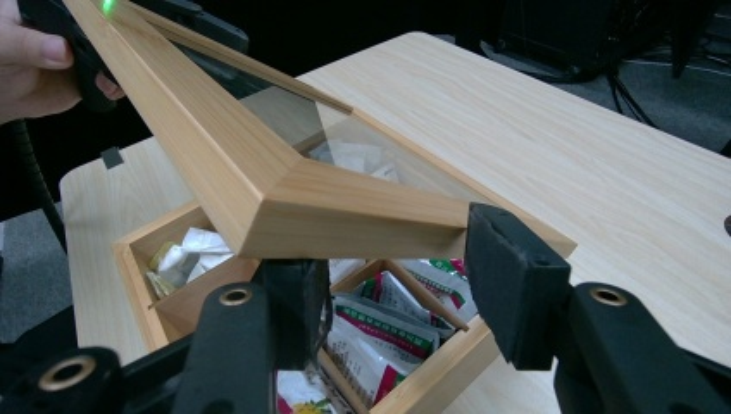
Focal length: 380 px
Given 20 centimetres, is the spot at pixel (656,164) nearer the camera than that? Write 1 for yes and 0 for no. 0
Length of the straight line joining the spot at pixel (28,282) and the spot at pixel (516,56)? approx 2.061 metres
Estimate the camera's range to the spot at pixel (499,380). Looks like 0.257 metres.
